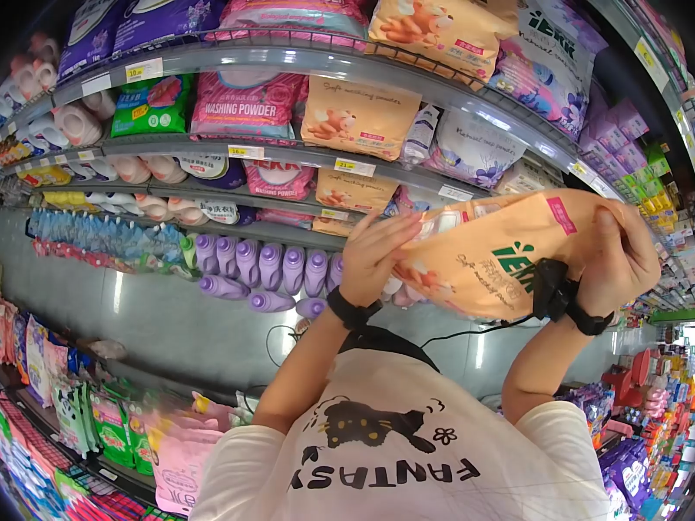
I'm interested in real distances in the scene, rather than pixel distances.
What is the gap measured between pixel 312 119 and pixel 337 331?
413mm

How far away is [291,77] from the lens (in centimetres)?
49.1

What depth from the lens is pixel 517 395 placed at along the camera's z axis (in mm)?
272

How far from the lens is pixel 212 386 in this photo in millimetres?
1292

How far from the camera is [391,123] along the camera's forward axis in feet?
1.545

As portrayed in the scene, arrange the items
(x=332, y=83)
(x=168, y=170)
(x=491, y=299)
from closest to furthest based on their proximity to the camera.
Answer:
(x=491, y=299) < (x=332, y=83) < (x=168, y=170)

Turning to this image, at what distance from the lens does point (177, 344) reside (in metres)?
1.253

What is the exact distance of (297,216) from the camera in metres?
1.161

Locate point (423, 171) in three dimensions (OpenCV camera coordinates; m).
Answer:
(0.188, -0.223, 0.623)

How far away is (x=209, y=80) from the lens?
46.7 centimetres

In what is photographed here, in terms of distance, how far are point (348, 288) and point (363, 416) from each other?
0.150 metres

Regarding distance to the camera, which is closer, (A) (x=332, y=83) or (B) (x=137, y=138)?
(A) (x=332, y=83)

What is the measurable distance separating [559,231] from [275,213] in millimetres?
1138

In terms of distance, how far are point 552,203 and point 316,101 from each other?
451 millimetres

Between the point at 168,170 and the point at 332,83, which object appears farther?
the point at 168,170

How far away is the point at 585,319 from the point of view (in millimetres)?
172

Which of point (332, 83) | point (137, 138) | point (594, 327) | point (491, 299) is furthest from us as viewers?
point (137, 138)

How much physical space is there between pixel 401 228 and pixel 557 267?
0.172 meters

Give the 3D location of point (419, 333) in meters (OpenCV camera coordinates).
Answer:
(0.420, 0.422, 1.474)

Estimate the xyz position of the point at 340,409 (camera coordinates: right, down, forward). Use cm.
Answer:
(-0.9, 16.1, 25.8)

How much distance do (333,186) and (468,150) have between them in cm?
41.6

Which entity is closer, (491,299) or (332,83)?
(491,299)

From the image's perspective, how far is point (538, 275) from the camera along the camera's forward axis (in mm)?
211
